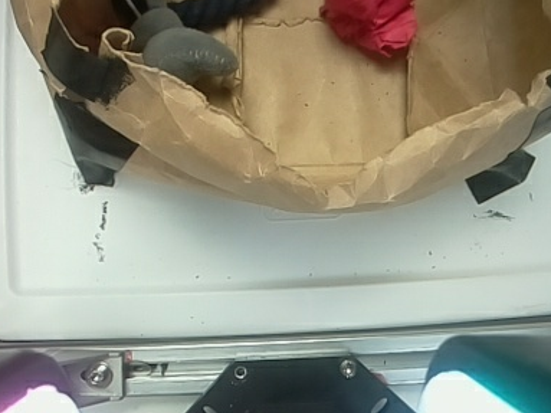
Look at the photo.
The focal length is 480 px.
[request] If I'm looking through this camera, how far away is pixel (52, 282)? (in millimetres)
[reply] 280 millimeters
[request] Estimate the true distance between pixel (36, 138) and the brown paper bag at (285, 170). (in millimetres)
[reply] 203 millimeters
